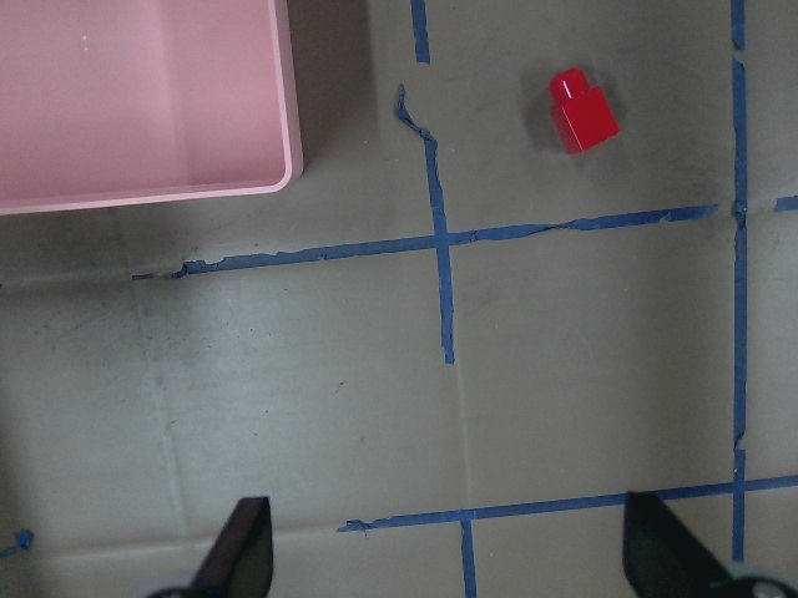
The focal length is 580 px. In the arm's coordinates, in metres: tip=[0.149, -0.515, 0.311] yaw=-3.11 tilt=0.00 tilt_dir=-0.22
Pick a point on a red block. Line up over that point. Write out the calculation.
Red block: at (582, 109)
Going straight down, the gripper lands at: (417, 327)
Gap right in the picture ≈ 0.119 m
Gap up in the picture ≈ 0.162 m
Picture right, in the arm's axes = (cos(yaw), sin(yaw)) = (cos(-3.11), sin(-3.11)) = (-1.000, -0.032)
Picture up, in the arm's axes = (-sin(yaw), cos(yaw)) = (0.032, -1.000)
Move = gap right * picture right + gap up * picture up = 0.119 * (-1.000, -0.032) + 0.162 * (0.032, -1.000) = (-0.114, -0.166) m
Target = tip + move = (0.149, -0.515) + (-0.114, -0.166) = (0.035, -0.681) m
Distance to move = sqrt((-0.114)^2 + (-0.166)^2) = 0.201 m
Already lined up (within 0.02 m)? 0.201 >= 0.02, so no
